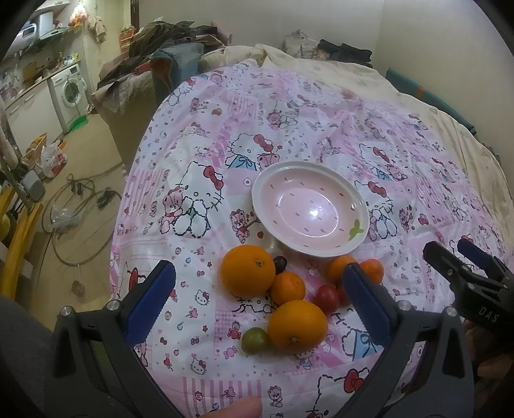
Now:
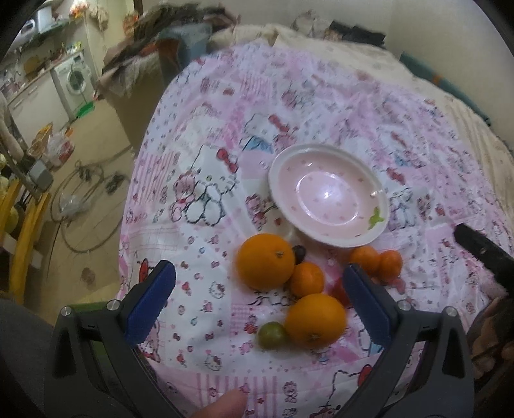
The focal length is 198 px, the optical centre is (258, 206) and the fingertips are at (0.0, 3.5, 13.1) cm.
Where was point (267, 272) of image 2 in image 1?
[249, 281]
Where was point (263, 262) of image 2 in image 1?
[246, 270]
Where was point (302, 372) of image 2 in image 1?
[285, 376]
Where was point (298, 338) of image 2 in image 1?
[280, 343]
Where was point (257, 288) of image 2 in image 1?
[240, 296]
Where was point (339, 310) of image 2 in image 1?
[320, 316]
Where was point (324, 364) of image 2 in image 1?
[308, 369]
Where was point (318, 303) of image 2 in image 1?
[300, 309]
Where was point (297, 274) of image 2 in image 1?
[277, 282]
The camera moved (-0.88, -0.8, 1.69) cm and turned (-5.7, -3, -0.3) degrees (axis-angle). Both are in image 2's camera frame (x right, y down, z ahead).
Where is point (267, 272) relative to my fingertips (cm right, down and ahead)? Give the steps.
In image 1: (249, 281)
Lens distortion: small
With the camera's turn undone = (249, 281) rotated by (5.7, 3, 0.3) degrees = (259, 259)
Shift in y = 259 - 272 = -13 px
Pixels from centre = 259 - 206 = 53 px
Depth = (focal length × move down - pixels from centre × move ahead) / shift = (198 × (-0.8) - 53 × 1.69) / (-13) = (-158.4 - 89.57) / (-13) = -247.97 / (-13) = 19.1 cm
Right of the camera ≈ 0.9 cm
Down from the camera ≈ 6.7 cm
From the fingertips = (right, down, depth) - fingertips = (0.9, 6.7, 19.1) - (0.0, 3.5, 13.1) = (0.9, 3.2, 6.0) cm
Between the fingers? no
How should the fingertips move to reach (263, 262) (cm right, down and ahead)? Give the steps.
In image 1: (246, 270)
Lens distortion: small
With the camera's turn undone = (246, 270) rotated by (5.7, 3, 0.3) degrees = (256, 249)
Shift in y = 249 - 262 = -13 px
Pixels from centre = 249 - 206 = 43 px
Depth = (focal length × move down - pixels from centre × move ahead) / shift = (198 × (-0.8) - 43 × 1.69) / (-13) = (-158.4 - 72.67) / (-13) = -231.07 / (-13) = 17.8 cm
Right of the camera = (x - centre x) × depth / focal length = (263 - 258) × 17.8 / 198 = 0.4 cm
Down from the camera = (y - centre y) × depth / focal length = (262 - 206) × 17.8 / 198 = 5.0 cm
From the fingertips = (right, down, depth) - fingertips = (0.4, 5.0, 17.8) - (0.0, 3.5, 13.1) = (0.4, 1.5, 4.7) cm
Between the fingers? no
